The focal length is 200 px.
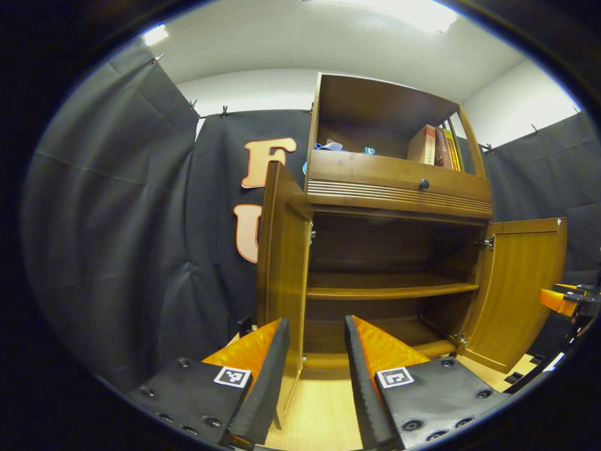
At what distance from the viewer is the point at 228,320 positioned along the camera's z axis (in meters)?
1.022

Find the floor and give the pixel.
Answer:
[317,413]

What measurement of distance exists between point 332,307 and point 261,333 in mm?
808

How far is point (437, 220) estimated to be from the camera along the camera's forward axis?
443 millimetres

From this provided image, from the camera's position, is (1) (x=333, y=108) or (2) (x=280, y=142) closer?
(1) (x=333, y=108)

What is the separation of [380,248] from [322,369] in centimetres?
60.8

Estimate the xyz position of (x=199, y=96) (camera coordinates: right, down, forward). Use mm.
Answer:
(-965, -1343, 1296)

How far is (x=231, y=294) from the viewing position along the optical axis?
1027 mm

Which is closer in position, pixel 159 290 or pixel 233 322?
pixel 159 290

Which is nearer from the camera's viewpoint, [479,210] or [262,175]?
[479,210]

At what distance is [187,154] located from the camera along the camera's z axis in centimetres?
95.8

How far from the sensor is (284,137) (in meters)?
1.074

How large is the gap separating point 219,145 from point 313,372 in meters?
1.354

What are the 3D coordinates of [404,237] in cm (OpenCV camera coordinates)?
(47.1, 6.2, 81.9)

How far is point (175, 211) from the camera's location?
33.62 inches

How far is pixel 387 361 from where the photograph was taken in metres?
0.076

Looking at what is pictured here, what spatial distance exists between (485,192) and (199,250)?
1.277m

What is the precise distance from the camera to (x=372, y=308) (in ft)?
2.693
